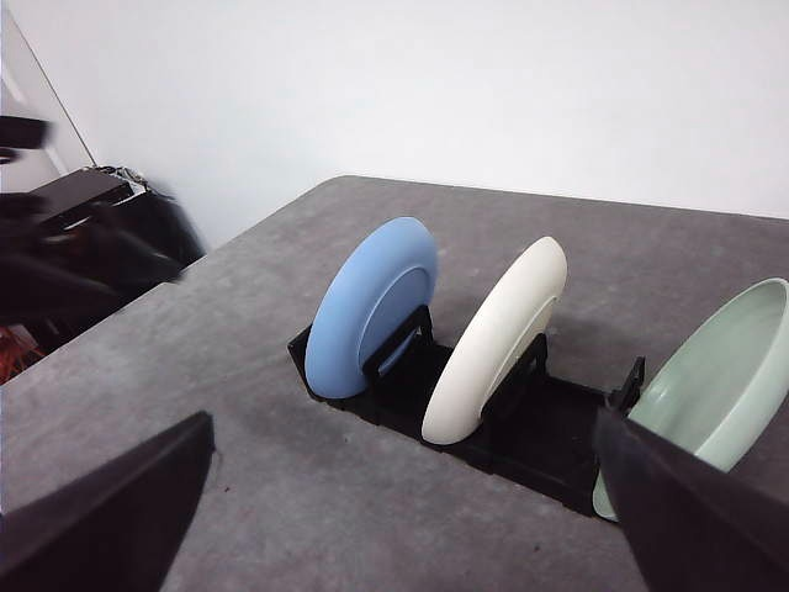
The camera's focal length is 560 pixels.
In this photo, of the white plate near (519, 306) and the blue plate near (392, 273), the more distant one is the blue plate.
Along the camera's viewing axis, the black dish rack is 501 millimetres out.
